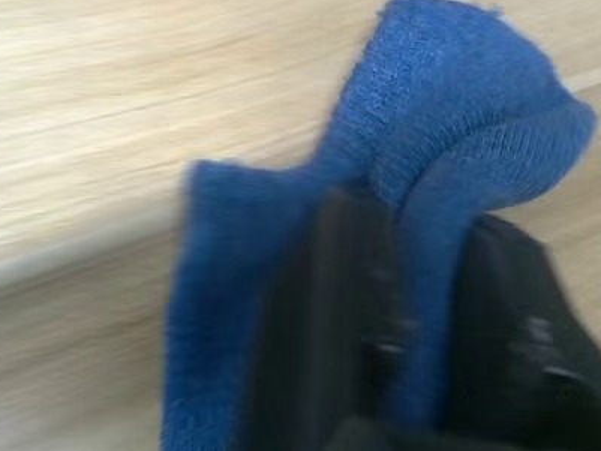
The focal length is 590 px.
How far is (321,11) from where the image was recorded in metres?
0.133

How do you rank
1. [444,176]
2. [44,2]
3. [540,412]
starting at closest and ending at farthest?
[540,412] < [444,176] < [44,2]

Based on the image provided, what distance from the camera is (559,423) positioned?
0.208 feet

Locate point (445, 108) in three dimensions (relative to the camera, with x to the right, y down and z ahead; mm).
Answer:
(26, -21, 104)

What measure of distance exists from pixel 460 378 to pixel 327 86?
7.1 centimetres

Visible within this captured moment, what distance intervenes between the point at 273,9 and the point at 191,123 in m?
0.035

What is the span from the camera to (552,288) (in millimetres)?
74

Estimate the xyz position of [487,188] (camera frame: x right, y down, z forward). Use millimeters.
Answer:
(31, -6, 96)

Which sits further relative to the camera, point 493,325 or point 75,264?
point 75,264

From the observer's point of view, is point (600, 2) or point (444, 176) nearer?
point (444, 176)

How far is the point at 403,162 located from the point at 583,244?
53 mm

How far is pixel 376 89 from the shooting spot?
10.9cm

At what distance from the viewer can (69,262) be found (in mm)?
107

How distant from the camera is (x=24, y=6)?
126mm

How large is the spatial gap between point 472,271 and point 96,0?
3.93 inches

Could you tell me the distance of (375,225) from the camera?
78 mm

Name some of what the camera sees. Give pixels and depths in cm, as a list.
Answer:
- blue sock [460,110]: 10.5 cm

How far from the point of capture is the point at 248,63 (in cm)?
12.6
